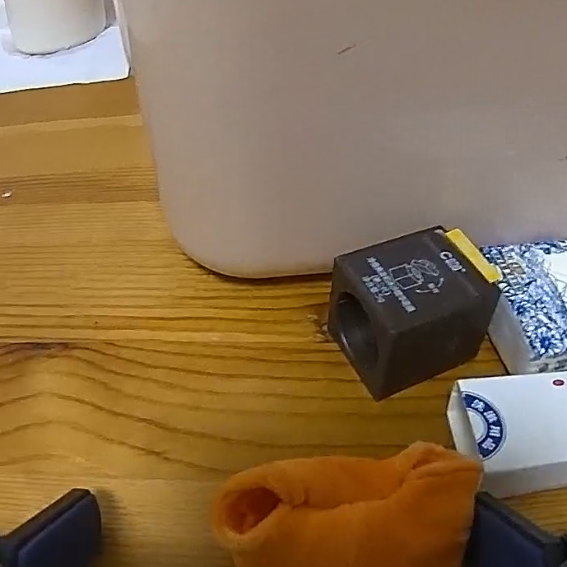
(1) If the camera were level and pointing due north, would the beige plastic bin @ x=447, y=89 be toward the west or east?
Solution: east
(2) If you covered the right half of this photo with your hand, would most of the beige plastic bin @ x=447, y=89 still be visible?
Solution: no
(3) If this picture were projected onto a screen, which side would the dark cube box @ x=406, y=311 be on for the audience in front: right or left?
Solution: right
